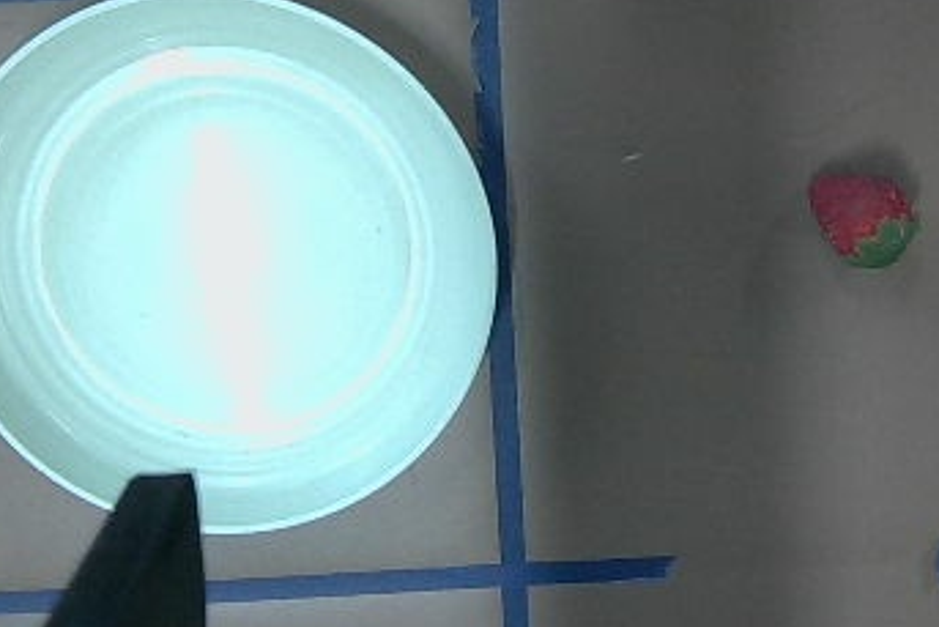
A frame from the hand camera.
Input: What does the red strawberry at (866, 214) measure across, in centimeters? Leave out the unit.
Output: 3.1
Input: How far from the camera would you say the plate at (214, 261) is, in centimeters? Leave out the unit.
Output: 46.5
